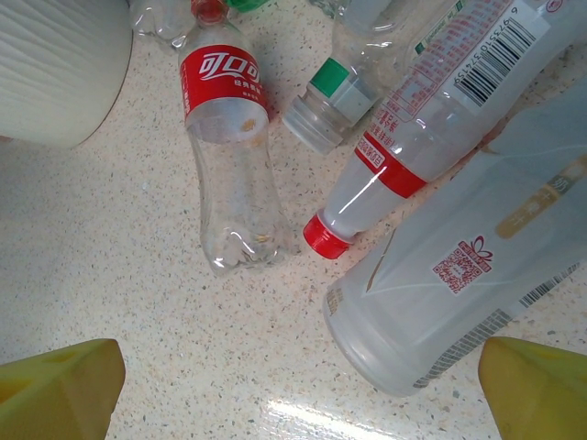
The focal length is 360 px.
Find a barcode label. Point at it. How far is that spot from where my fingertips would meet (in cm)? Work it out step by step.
Where the fingertips would meet: pixel (300, 356), depth: about 9.3 cm
Barcode label: pixel (520, 27), depth: about 15.5 cm
Ahead = object depth - fingertip depth = 15.5 - 9.3 = 6.2 cm
Right of the fingertips: about 9.7 cm
Down from the fingertips: about -12.0 cm
Total distance = sqrt(ahead^2 + right^2 + down^2) = sqrt(6.2^2 + 9.7^2 + (-12.0)^2) = 16.6 cm
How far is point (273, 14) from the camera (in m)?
0.308
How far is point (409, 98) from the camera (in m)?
0.180
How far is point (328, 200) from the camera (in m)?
0.223
